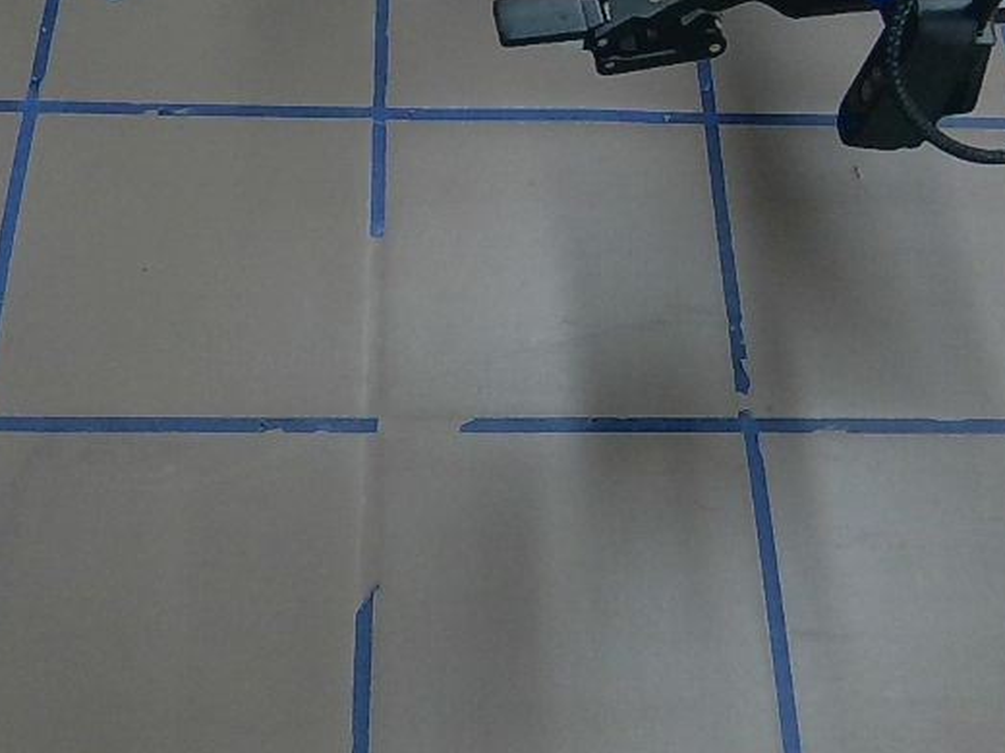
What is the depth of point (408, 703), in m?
0.768
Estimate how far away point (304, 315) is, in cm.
88.9
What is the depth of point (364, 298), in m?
0.896
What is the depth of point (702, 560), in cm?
82.0
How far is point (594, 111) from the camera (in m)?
0.984
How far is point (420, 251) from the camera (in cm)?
91.6
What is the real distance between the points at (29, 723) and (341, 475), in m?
0.222
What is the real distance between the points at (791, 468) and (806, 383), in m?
0.060
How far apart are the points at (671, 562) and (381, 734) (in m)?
0.200
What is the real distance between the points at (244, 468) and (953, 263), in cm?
50.1
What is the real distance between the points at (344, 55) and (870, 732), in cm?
57.2
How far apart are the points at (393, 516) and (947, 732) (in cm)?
34.6
